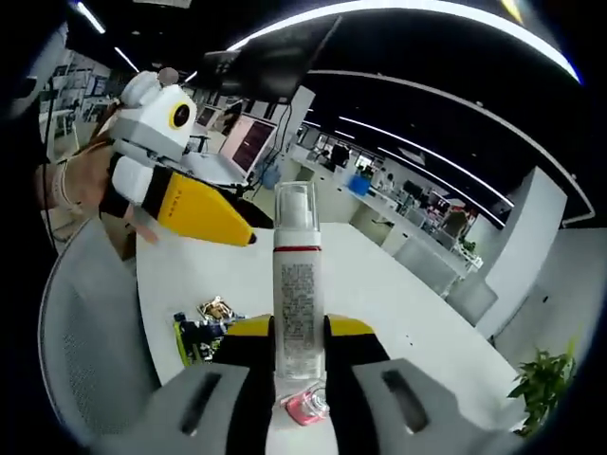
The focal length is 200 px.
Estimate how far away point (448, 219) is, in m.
3.118
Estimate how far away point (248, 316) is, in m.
0.371
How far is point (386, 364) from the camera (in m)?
0.058
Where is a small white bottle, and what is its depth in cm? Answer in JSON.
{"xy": [298, 299], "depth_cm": 9.9}
